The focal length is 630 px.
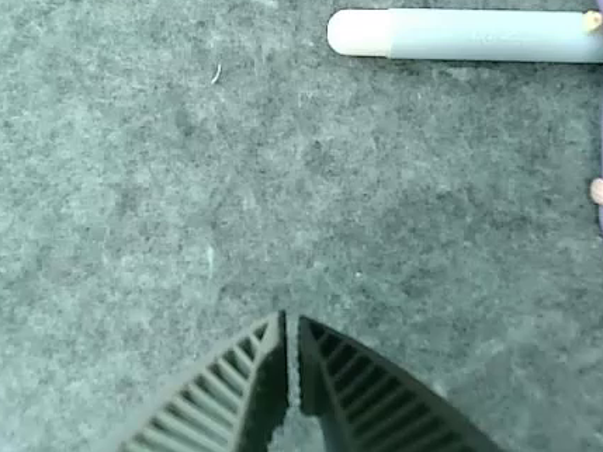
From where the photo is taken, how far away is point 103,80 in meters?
0.164

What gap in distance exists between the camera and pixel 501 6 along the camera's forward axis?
0.541 feet

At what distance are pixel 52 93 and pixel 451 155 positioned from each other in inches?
3.99

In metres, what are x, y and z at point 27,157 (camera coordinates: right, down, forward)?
(-0.067, -0.017, 0.161)

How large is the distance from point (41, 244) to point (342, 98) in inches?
3.20

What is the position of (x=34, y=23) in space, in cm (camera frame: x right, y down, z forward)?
(-6.9, -5.2, 16.9)

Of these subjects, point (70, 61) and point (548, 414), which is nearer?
point (548, 414)

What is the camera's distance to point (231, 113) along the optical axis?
0.161 meters

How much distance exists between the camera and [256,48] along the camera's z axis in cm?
16.5

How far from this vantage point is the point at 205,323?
15.0cm

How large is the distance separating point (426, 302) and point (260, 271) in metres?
0.040

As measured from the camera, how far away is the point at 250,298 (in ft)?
0.495

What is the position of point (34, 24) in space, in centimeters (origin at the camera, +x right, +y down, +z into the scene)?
(-6.8, -5.2, 16.8)

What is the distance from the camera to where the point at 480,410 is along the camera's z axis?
0.469 ft

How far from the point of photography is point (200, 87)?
0.535ft

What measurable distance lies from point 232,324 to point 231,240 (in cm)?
2.0

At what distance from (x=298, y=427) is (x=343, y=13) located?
0.102 metres

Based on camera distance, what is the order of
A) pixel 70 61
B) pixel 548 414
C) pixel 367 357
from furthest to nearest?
pixel 70 61 > pixel 548 414 > pixel 367 357

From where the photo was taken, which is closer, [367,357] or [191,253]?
[367,357]

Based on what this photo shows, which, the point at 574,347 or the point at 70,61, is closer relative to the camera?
the point at 574,347

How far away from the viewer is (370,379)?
0.108 metres

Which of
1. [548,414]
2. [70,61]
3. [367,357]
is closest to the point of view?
[367,357]

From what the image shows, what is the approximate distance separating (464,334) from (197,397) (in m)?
0.070
